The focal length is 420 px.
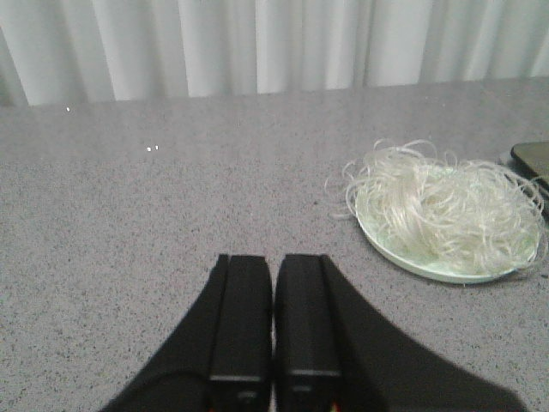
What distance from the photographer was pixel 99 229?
0.477 meters

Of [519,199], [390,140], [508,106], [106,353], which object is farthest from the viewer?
[508,106]

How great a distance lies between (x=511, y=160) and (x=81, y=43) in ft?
2.235

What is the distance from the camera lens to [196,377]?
0.068 metres

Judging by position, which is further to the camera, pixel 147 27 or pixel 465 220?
pixel 147 27

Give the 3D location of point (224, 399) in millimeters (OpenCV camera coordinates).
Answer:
(-9, 36, 71)

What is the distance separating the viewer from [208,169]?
0.569m

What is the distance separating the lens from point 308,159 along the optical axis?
1.919 feet

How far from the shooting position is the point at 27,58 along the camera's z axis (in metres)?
0.703

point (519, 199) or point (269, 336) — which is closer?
point (269, 336)

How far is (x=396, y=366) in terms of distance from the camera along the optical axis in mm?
68

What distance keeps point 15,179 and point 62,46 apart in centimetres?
27.5

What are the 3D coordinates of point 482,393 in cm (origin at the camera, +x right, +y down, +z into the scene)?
(3.0, 3.0, 6.1)

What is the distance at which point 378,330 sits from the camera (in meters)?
0.078

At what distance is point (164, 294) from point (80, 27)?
51.7 cm

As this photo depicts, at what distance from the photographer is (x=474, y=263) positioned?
1.276ft

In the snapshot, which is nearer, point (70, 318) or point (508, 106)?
point (70, 318)

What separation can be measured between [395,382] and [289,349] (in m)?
0.023

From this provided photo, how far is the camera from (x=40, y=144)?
2.092ft

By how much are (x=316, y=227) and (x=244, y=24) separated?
0.416 m

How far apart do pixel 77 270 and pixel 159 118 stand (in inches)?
13.35

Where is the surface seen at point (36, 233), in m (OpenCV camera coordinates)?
(-0.267, 0.052, 0.475)

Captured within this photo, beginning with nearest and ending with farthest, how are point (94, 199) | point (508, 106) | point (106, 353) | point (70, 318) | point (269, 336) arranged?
point (269, 336) < point (106, 353) < point (70, 318) < point (94, 199) < point (508, 106)
